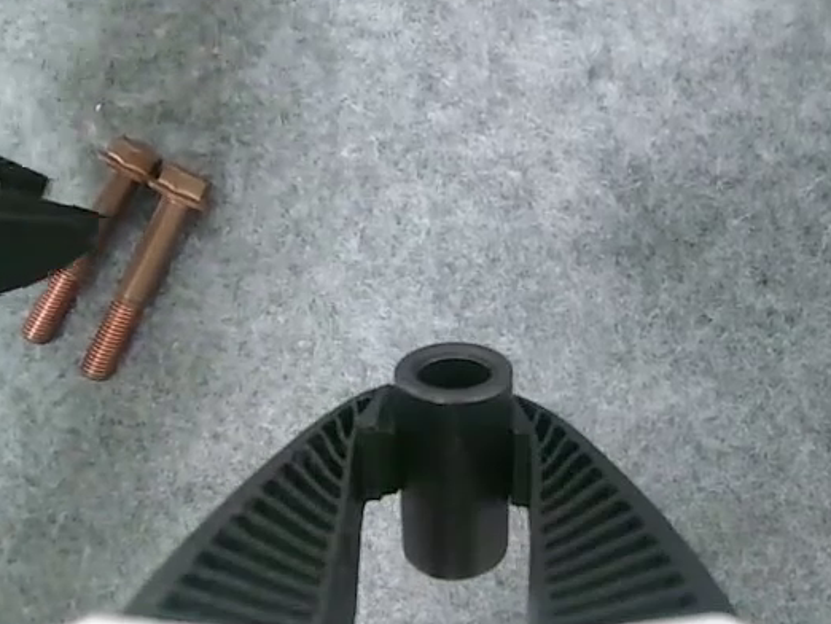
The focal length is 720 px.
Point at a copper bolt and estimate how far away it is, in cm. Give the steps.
Position in the image: (185, 191)
Opposite edges: (81, 368), (189, 174)
Size in the image = √((189 − 81)² + (368 − 174)²) = 222 px
True size ≈ 7.3 cm
Depth = focal length × true size ÷ size in the image = 720 × 7.3 ÷ 222 = 23.7 cm
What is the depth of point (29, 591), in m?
0.236
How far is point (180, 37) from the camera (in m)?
0.248
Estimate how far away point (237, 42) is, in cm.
24.5
